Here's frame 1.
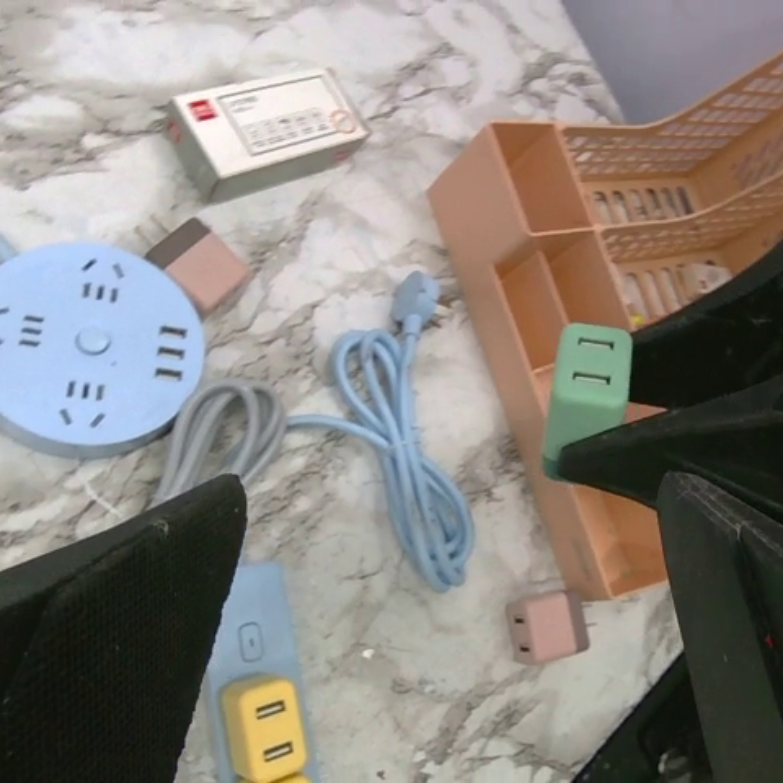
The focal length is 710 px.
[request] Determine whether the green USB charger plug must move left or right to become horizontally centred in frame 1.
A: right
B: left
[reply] B
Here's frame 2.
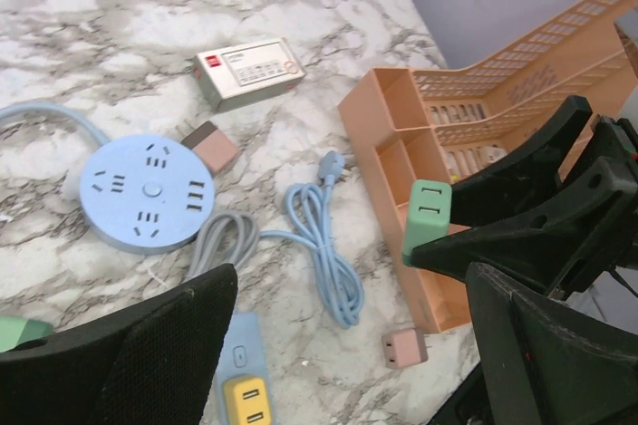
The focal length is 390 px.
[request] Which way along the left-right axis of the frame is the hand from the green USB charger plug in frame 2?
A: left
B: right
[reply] A
